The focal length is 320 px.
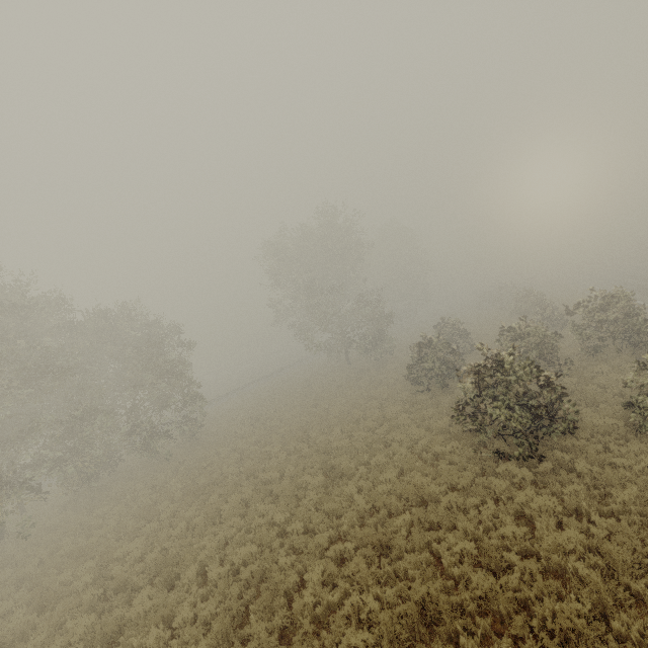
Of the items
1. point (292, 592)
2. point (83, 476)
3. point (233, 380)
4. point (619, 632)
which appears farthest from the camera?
point (233, 380)

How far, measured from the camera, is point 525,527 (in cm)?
764

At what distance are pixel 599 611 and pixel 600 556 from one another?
4.65 ft

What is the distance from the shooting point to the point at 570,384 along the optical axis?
15094 mm

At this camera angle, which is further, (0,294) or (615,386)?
(0,294)

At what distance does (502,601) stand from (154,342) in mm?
21818

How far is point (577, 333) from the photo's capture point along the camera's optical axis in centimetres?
1730

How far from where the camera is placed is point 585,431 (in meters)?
10.8

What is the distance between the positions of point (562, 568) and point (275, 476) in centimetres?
1125

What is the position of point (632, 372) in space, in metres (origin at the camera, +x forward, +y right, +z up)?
(10.38, 9.88, -1.54)

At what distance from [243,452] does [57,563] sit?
30.2 feet

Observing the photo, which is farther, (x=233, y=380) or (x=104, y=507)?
(x=233, y=380)

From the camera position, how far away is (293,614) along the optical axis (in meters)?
7.96

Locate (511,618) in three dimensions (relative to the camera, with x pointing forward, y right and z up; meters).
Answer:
(6.27, 3.63, -5.69)

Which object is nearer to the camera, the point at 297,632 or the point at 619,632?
the point at 619,632

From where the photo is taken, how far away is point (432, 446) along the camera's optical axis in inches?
508

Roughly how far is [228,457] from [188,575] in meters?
10.8

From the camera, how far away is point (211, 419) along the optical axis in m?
32.4

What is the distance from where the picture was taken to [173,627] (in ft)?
26.9

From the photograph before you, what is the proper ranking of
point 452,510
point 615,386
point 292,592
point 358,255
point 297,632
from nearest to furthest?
point 297,632 → point 292,592 → point 452,510 → point 615,386 → point 358,255
